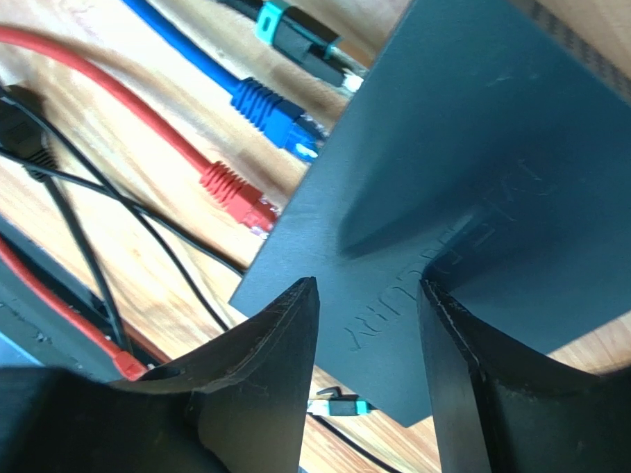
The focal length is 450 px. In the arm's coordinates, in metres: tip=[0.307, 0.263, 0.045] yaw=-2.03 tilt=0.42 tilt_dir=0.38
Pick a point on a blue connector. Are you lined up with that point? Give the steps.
Blue connector: pixel (279, 117)
Going straight down, the gripper lands at: (377, 277)
Gap right in the picture ≈ -0.036 m
Gap up in the picture ≈ 0.049 m
Picture right, in the arm's axes = (cos(yaw), sin(yaw)) = (cos(-2.03), sin(-2.03)) = (-0.443, -0.896)
Picture up, in the arm's axes = (-sin(yaw), cos(yaw)) = (0.896, -0.443)
Move = gap right × picture right + gap up × picture up = -0.036 × (-0.443, -0.896) + 0.049 × (0.896, -0.443) = (0.060, 0.011) m
Target = tip + move = (0.307, 0.263) + (0.060, 0.011) = (0.367, 0.274) m
Length of the move = √(0.060² + 0.011²) = 0.061 m
Lined up (within 0.02 m)? 0.061 ≥ 0.02, so no
